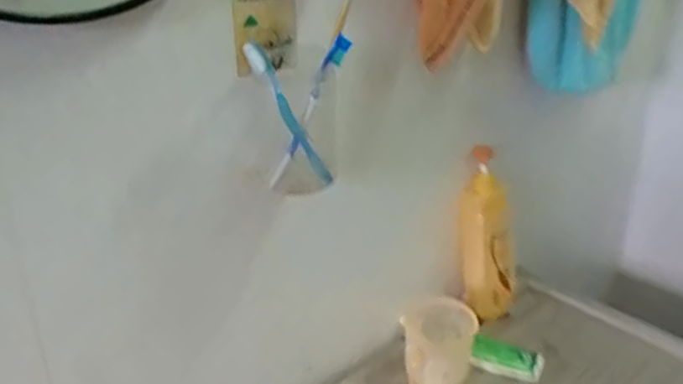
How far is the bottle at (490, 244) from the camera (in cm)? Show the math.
Edges: (478, 145), (492, 320)
Real size across the view ≈ 26.3 cm
Apparent size = sqrt((492 - 478)^2 + (320 - 145)^2) = 176 px
Focal length ≈ 650 px
Depth = focal length * real size / apparent size = 650 * 26.3 / 176 = 97.1 cm
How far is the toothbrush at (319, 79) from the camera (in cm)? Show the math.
Edges: (346, 36), (269, 185)
Real size across the view ≈ 16.9 cm
Apparent size = sqrt((346 - 269)^2 + (185 - 36)^2) = 168 px
Depth = focal length * real size / apparent size = 650 * 16.9 / 168 = 65.4 cm
